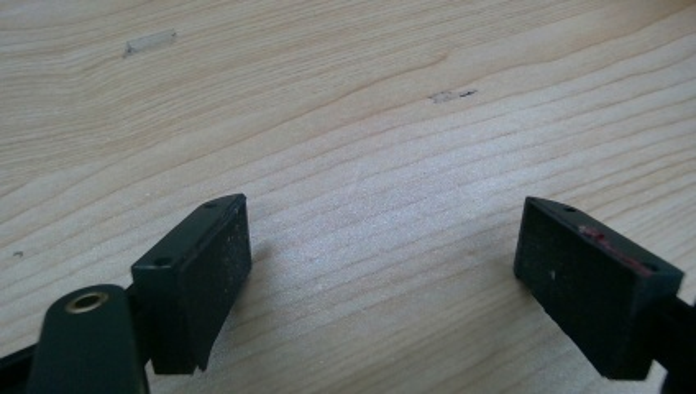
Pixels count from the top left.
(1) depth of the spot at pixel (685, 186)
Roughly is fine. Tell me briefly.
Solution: Roughly 12 centimetres from the viewpoint.
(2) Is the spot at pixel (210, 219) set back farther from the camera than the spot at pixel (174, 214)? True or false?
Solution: false
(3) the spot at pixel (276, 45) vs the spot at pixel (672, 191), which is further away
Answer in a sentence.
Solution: The spot at pixel (276, 45) is further away.
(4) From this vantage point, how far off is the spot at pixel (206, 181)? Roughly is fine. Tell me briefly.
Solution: 12 centimetres, roughly.
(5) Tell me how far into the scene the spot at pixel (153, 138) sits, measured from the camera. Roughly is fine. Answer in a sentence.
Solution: Its depth is about 13 centimetres.
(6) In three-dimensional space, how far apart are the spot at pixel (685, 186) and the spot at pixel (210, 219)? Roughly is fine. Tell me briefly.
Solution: About 15 centimetres, straight-line.
